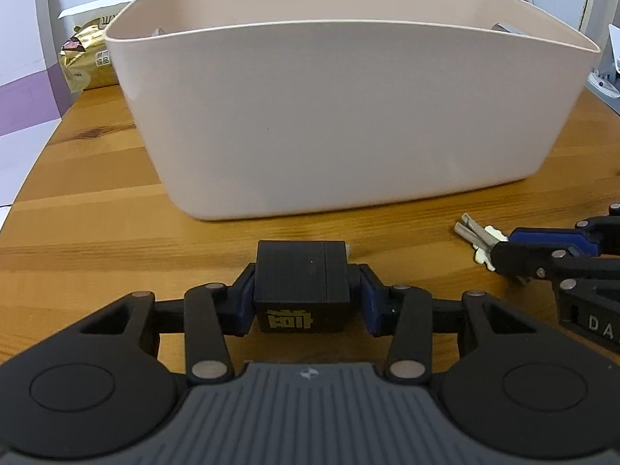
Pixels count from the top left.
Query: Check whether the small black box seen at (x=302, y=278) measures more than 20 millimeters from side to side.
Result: yes
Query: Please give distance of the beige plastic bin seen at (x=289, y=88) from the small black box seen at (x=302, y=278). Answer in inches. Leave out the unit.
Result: 2.8
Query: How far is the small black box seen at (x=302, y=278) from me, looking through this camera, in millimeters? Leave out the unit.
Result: 127
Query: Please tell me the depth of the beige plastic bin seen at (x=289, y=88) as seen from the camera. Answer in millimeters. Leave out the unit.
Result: 123
